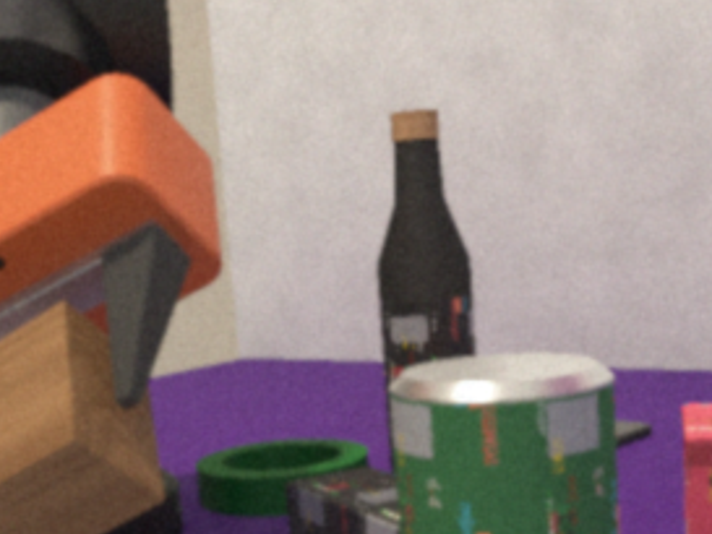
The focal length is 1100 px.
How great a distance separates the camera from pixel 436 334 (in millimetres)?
680

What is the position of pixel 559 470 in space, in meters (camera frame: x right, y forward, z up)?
(0.056, 0.297, -0.056)

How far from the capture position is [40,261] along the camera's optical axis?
33.2cm

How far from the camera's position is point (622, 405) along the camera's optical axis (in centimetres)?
90.5

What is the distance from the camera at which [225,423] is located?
3.129ft

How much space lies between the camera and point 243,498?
0.64 meters

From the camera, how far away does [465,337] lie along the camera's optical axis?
68.9 centimetres

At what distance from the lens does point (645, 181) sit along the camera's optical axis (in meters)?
1.08

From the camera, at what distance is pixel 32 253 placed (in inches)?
12.95

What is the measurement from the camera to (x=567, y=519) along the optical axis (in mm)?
299
